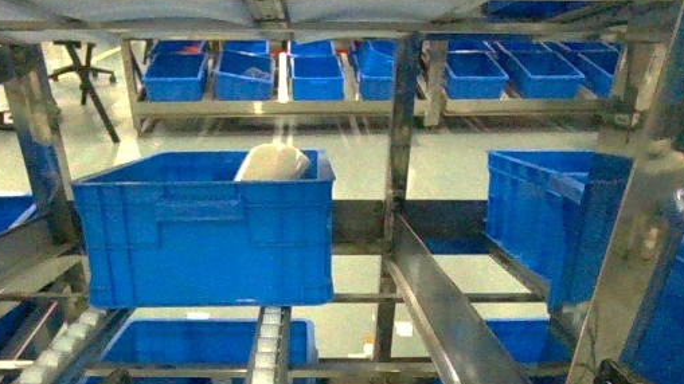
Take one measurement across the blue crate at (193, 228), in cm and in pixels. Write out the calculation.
Actual span ≈ 30.0 cm
Opposite edges: (84, 230), (331, 227)
Span in the image = √((331 - 84)² + (230 - 227)²) = 247 px
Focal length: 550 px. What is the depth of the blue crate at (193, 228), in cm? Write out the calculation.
Distance = focal length · actual span / span in the image = 550 · 30.0 / 247 = 66.8 cm
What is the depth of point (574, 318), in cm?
31.0
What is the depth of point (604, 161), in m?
0.279
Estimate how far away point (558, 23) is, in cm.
78.9
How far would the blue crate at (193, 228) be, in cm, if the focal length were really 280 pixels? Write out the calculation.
Distance = focal length · actual span / span in the image = 280 · 30.0 / 247 = 34.0 cm
